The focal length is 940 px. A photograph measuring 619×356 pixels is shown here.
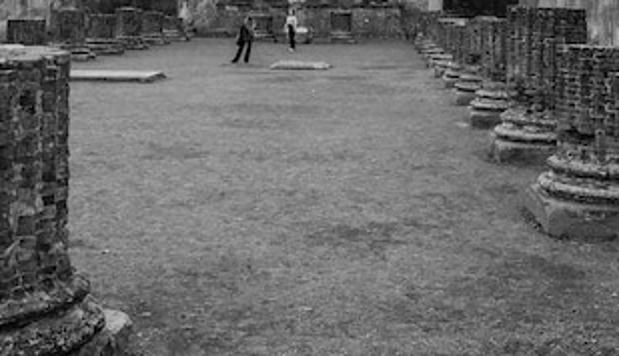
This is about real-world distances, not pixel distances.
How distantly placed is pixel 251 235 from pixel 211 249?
1.34 ft

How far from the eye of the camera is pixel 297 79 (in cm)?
1884

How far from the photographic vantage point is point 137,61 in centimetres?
2457

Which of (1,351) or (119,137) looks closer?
(1,351)

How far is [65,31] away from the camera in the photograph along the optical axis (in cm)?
2482

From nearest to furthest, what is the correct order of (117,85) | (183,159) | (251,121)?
1. (183,159)
2. (251,121)
3. (117,85)

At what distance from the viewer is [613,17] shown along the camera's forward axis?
23.7 m

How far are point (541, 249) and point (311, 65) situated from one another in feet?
54.4

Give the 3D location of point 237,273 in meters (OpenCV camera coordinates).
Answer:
(-0.39, 0.51, 5.20)

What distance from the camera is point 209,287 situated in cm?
497

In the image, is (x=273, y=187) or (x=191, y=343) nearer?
(x=191, y=343)

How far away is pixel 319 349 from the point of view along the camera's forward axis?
410cm

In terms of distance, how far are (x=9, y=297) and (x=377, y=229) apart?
3.03 meters

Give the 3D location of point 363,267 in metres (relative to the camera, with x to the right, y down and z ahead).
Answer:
(0.30, 0.49, 5.29)

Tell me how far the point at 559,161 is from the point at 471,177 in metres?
1.54

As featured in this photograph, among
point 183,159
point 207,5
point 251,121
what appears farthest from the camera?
point 207,5

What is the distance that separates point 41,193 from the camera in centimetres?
371

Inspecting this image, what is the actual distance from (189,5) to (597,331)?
130 feet

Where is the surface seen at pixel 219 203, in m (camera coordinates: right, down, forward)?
(-0.66, 0.18, 7.02)

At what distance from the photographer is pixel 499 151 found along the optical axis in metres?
8.84

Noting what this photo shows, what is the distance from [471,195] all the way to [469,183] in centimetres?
51

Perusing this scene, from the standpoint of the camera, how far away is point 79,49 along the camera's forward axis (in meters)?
24.7

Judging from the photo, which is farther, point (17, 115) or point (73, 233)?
point (73, 233)
